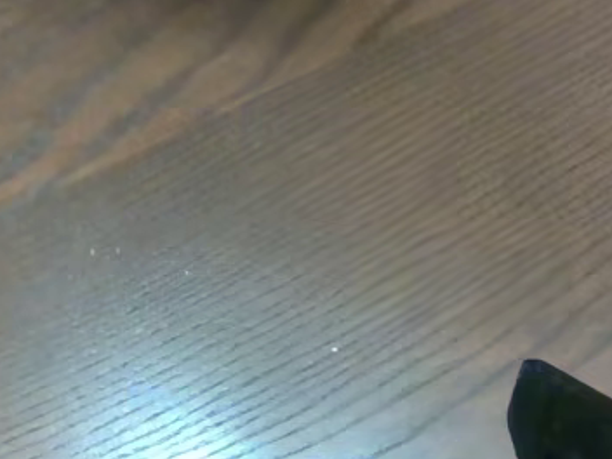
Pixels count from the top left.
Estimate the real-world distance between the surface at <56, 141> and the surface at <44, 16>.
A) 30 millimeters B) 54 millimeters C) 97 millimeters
B) 54 millimeters
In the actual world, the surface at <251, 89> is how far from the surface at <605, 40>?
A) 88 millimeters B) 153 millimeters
B) 153 millimeters
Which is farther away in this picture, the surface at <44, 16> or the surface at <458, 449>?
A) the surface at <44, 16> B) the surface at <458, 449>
B) the surface at <458, 449>
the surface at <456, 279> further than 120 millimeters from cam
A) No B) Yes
B) Yes
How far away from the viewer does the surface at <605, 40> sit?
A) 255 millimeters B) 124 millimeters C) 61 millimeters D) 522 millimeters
A) 255 millimeters
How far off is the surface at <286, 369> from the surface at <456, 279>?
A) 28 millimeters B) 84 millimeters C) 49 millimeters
B) 84 millimeters
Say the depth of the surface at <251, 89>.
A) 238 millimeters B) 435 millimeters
A) 238 millimeters
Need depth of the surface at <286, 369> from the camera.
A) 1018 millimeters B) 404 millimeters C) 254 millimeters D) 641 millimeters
C) 254 millimeters
